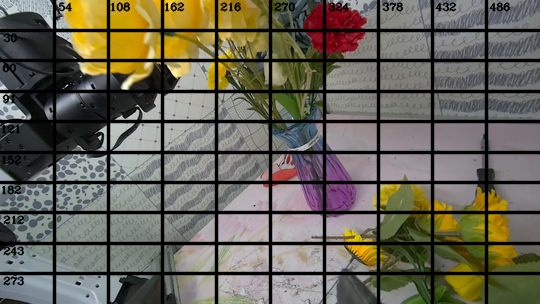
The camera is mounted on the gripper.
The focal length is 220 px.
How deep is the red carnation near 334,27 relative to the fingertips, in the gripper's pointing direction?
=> Roughly 0.233 m ahead of the tips.
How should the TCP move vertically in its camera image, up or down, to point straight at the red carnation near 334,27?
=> Up, as the camera sees it.
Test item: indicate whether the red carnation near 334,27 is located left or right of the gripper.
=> right
